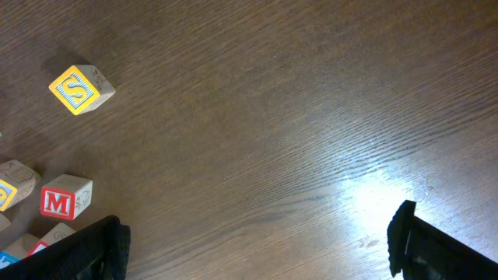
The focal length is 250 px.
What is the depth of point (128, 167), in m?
0.259
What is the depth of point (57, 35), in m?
0.221
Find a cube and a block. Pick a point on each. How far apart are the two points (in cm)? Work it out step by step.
Cube: at (19, 178), depth ≈ 23.7 cm
Block: at (82, 88), depth ≈ 20.5 cm
Gap across the image ≈ 11.3 cm
Depth gap = 23.7 - 20.5 = 3.2 cm
Distance = sqrt(gap across the image^2 + depth gap^2) = sqrt(11.3^2 + 3.2^2) = 11.7 cm
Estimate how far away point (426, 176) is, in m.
0.278
